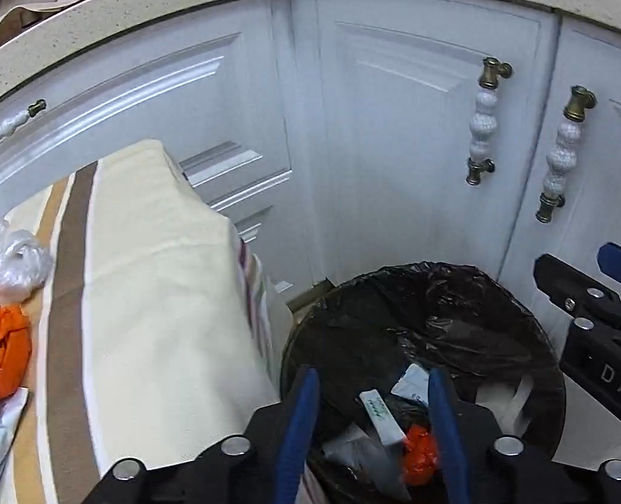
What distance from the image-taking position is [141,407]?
137 millimetres

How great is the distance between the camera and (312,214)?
738mm

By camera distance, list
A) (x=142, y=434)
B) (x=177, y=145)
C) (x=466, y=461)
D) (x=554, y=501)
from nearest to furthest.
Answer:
(x=554, y=501) → (x=466, y=461) → (x=142, y=434) → (x=177, y=145)

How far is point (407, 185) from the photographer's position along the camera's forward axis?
0.44 metres

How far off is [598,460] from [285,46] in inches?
28.30

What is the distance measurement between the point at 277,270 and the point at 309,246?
0.08 m

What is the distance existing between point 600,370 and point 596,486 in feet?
0.14

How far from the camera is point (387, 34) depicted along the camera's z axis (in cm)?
34.6

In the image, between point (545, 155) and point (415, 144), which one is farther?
point (415, 144)

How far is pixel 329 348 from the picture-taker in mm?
366

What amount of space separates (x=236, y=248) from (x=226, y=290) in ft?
0.16

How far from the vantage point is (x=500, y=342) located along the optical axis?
14.21 inches

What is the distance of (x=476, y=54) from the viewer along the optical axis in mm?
262

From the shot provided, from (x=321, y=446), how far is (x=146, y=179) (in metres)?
0.28

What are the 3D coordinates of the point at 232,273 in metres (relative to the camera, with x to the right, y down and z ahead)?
(-0.045, 0.012, 0.209)

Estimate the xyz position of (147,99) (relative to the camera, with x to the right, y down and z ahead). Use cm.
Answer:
(-22.8, -20.9, 44.5)

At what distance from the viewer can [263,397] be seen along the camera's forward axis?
16.0 centimetres

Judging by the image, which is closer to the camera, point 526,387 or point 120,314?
point 120,314

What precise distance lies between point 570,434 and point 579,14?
45.2cm

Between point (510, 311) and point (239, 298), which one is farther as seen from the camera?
point (510, 311)

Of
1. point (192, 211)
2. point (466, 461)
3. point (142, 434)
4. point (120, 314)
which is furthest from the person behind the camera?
point (192, 211)

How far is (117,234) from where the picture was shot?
0.766 ft

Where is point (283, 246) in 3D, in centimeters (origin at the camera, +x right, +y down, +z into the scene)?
(-5.4, -1.2, 74.5)
